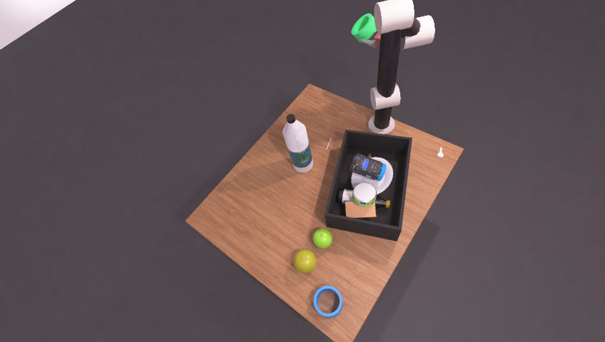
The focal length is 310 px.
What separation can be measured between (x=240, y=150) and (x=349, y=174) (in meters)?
1.18

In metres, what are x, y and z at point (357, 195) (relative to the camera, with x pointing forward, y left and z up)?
(1.080, -0.195, -0.087)

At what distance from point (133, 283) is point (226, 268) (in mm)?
580

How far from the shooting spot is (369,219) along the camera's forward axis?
1160 mm

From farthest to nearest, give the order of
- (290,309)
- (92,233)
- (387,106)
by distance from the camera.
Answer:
(92,233) > (290,309) > (387,106)

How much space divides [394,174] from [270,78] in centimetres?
169.1

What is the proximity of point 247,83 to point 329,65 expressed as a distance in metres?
0.71

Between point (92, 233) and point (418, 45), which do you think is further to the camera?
point (92, 233)

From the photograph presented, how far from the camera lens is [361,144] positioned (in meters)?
1.28

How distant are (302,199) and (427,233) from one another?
0.91 m

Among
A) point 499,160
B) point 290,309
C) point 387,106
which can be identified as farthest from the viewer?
point 499,160

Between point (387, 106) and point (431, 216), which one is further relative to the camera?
point (431, 216)

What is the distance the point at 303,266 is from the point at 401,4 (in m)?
0.87

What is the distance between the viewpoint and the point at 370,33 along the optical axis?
124.0 centimetres

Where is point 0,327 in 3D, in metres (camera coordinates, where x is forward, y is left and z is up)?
(1.830, 1.808, -0.937)

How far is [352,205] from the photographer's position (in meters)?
1.12

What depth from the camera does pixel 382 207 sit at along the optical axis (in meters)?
1.18

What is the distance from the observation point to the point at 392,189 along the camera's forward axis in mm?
1207

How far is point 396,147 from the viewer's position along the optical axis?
124.2 cm

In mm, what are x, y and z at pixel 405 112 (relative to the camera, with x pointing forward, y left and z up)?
(2202, -743, 424)

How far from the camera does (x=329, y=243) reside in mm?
1092

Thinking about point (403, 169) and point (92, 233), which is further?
point (92, 233)

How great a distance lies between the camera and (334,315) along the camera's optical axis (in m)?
0.98
